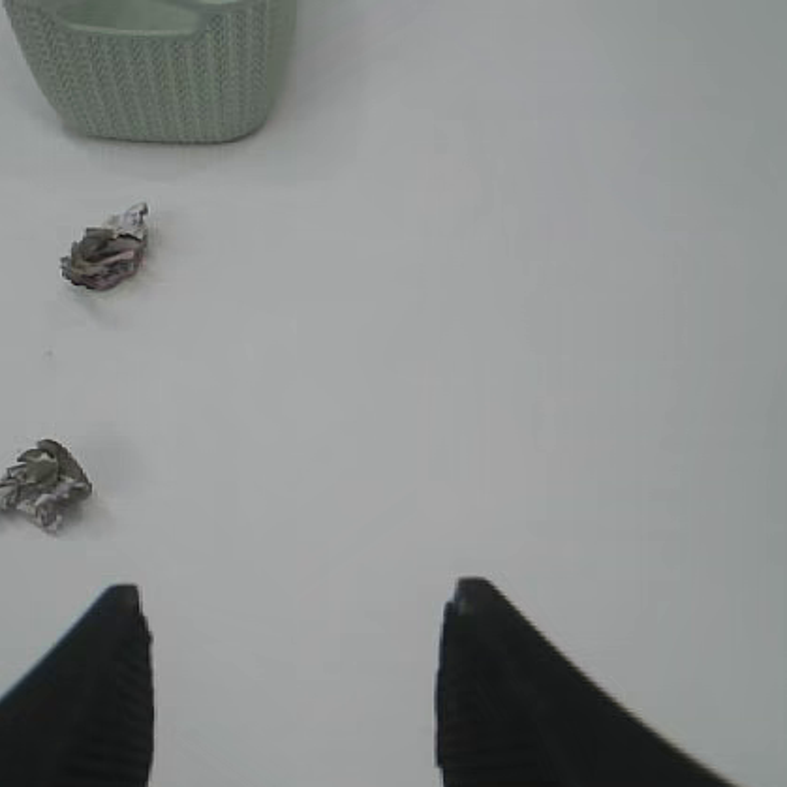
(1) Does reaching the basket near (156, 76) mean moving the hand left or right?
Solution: left
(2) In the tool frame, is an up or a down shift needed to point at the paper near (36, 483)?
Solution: down
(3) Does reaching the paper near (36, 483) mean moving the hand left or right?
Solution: left
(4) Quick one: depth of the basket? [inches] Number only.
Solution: 18.8
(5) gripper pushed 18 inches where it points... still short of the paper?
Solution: no
